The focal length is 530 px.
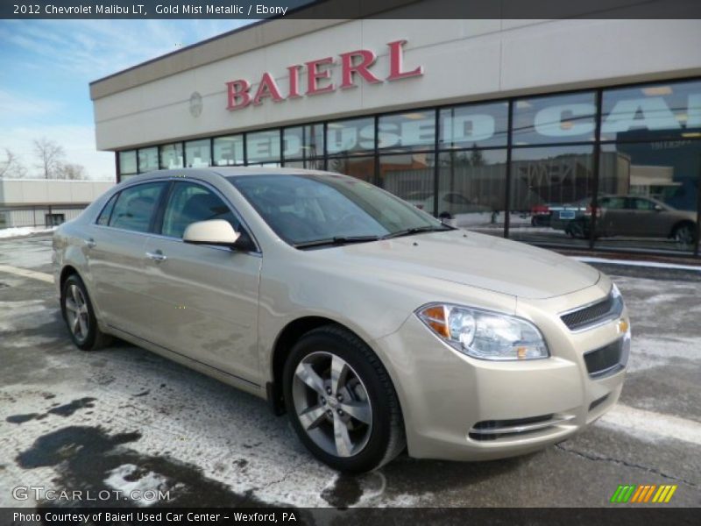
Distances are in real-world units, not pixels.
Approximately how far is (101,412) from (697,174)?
10.3 meters

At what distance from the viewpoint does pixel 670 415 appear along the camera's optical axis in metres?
3.33

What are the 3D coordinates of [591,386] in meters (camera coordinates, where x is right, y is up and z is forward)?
(1.09, -0.56, 2.38)

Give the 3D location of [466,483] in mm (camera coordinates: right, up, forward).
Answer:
(576, -1094, 2609)

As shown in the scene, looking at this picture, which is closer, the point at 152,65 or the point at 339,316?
the point at 339,316

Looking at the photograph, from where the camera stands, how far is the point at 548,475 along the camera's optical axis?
2666 mm

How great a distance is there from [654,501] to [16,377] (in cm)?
445

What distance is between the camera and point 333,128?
552 inches

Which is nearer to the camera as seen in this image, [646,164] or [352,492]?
[352,492]

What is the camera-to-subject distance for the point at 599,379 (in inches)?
96.4

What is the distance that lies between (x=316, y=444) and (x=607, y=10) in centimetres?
955

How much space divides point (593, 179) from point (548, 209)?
1.08m

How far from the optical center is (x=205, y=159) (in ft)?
58.0

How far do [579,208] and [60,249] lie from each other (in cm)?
959

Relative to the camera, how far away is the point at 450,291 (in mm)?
2385

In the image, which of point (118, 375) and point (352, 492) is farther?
point (118, 375)

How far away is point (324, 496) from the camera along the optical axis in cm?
251

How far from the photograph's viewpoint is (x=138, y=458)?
288 cm

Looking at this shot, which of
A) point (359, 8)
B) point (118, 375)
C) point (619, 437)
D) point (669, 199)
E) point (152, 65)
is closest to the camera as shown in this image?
point (619, 437)

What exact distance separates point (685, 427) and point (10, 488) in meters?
3.76

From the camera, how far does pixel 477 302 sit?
7.65ft

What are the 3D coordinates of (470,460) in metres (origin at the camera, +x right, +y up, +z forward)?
(0.54, -0.89, 2.38)

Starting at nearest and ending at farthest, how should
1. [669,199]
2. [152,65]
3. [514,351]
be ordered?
1. [514,351]
2. [669,199]
3. [152,65]
